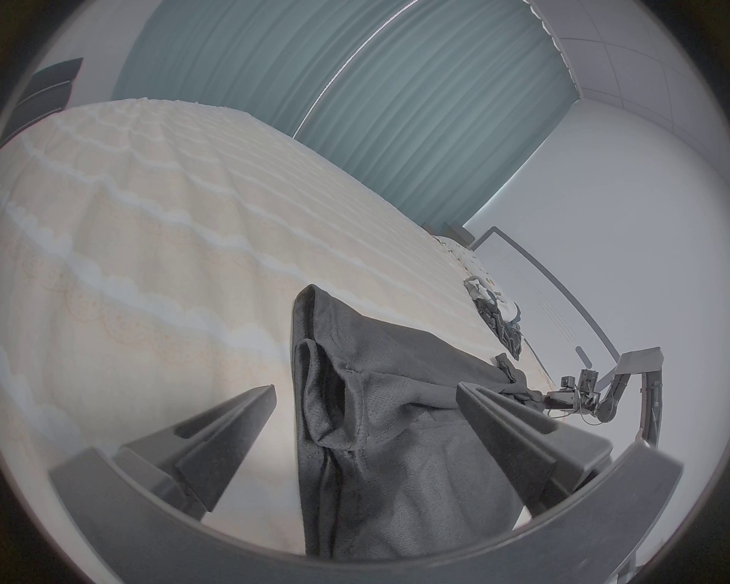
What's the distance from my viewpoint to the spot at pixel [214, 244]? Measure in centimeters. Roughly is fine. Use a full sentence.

Along the camera's viewing axis, the spot at pixel [214, 244] is 13 cm out.

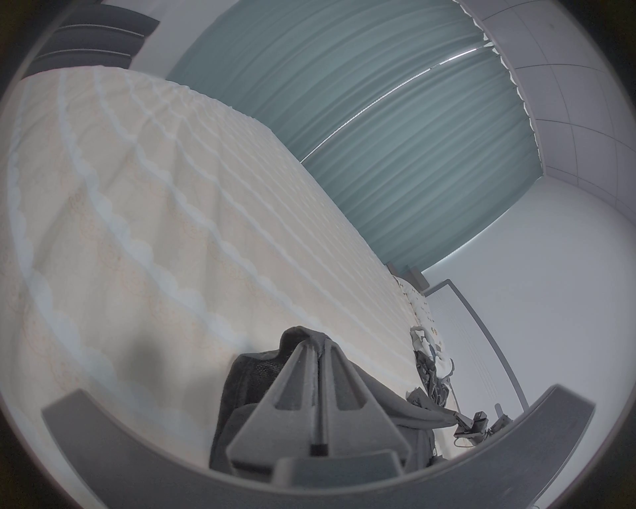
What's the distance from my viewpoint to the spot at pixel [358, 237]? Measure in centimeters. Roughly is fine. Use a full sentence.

Along the camera's viewing axis, the spot at pixel [358, 237] is 103 cm out.

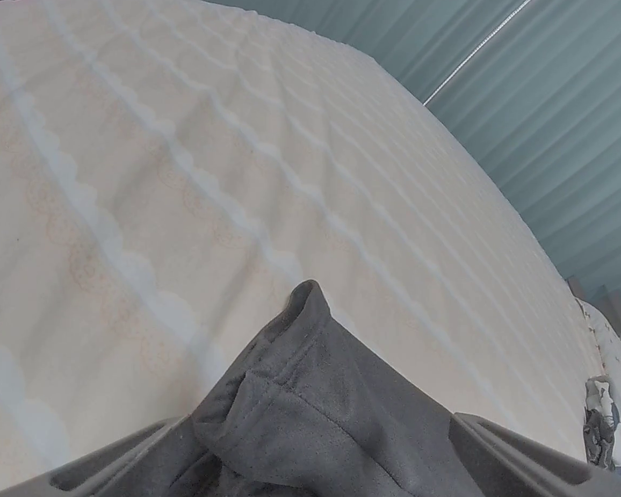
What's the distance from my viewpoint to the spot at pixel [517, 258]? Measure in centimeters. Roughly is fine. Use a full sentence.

Along the camera's viewing axis, the spot at pixel [517, 258] is 58 cm out.

